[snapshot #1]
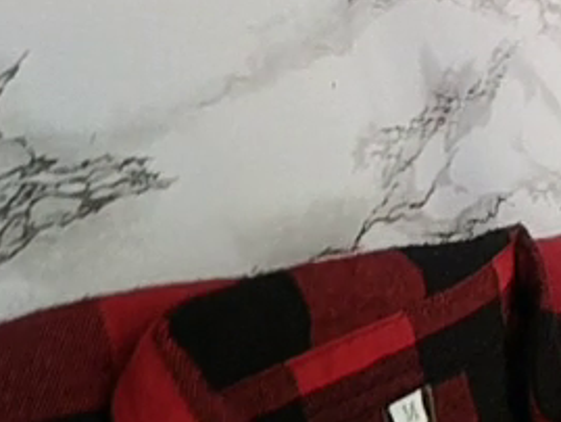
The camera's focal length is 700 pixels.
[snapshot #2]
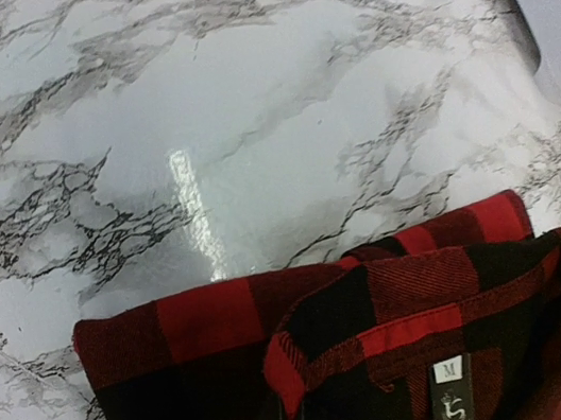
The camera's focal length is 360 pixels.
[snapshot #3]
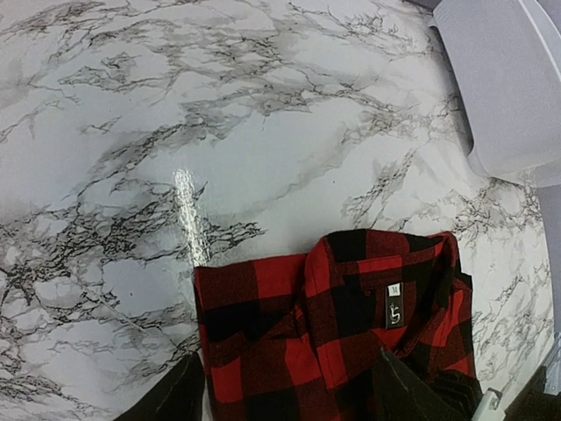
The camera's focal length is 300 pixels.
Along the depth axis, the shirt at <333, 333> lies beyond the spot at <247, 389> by 0.029 m.
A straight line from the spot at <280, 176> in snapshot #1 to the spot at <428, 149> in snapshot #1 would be 0.072 m long.
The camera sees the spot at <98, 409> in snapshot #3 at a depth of 0.157 m.
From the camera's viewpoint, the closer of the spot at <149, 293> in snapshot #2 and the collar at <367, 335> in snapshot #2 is the collar at <367, 335> in snapshot #2.
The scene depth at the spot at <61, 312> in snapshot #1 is 0.166 m.
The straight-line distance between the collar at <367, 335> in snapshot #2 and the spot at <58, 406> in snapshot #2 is 0.150 m.
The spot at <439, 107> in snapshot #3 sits 0.343 m from the camera.
